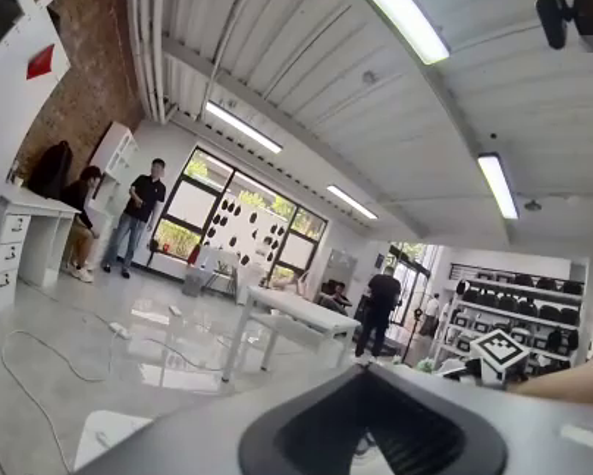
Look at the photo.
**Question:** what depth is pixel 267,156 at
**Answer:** Pixel 267,156 appears at a camera distance of 462.2 cm.

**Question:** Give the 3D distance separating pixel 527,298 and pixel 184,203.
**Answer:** The distance separating pixel 527,298 and pixel 184,203 is roughly 663.0 cm.

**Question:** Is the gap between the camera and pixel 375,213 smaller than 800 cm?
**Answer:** yes

